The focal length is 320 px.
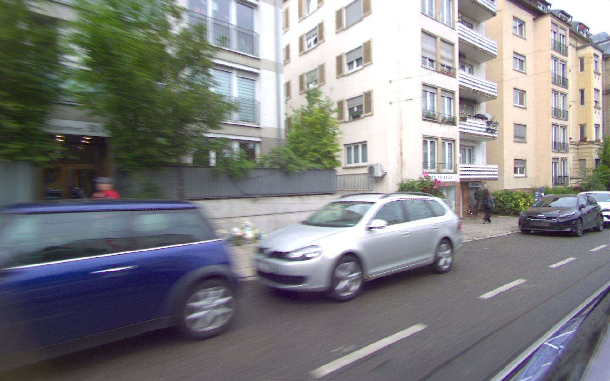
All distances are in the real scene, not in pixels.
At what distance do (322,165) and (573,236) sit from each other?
8.69 m

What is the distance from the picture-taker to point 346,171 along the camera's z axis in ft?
64.4

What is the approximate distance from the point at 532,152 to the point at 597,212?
18348 millimetres

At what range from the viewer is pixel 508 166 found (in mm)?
24901

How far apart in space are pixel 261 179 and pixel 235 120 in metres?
4.11

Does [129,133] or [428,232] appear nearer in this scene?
[428,232]

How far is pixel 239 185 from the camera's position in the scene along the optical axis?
30.2 ft

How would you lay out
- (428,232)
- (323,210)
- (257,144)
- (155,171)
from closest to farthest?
(428,232), (323,210), (155,171), (257,144)

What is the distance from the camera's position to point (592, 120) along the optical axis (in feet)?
104

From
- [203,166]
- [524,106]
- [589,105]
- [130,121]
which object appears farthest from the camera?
[589,105]

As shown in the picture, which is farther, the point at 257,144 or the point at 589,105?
the point at 589,105

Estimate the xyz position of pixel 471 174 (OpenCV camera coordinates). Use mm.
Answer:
(10576, -756, 19552)

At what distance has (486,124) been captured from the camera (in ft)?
68.0

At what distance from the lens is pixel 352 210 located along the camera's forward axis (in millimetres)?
6546

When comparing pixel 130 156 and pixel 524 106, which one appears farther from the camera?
pixel 524 106

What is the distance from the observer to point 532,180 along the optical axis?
88.4 feet

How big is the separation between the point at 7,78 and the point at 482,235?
1298 centimetres

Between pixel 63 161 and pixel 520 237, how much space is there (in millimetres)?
15839

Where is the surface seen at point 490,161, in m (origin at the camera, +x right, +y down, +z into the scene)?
(15.47, -2.02, 25.76)

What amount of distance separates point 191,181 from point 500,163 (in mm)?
25216

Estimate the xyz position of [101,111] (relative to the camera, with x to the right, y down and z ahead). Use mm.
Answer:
(-5553, -2026, 8794)

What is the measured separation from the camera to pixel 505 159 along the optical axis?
2481 cm

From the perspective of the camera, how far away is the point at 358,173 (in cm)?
1827
